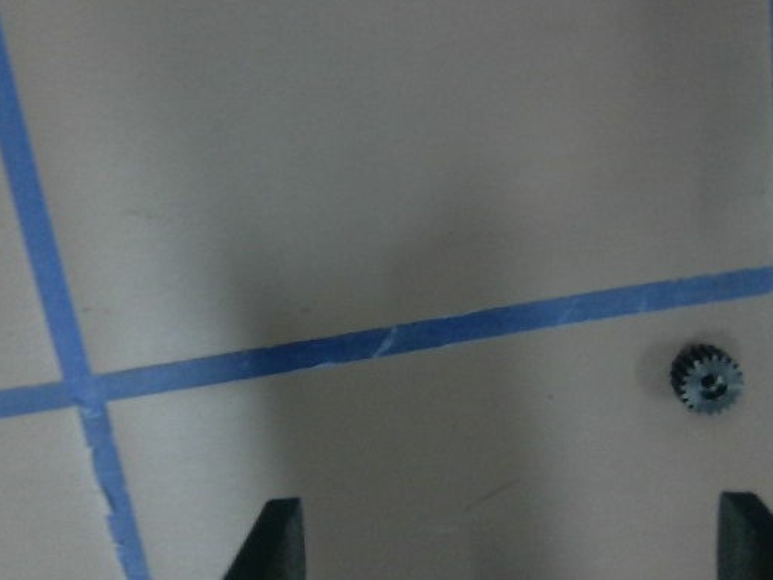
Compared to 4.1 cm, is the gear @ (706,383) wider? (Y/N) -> N
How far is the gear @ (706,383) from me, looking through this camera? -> 23.1 cm
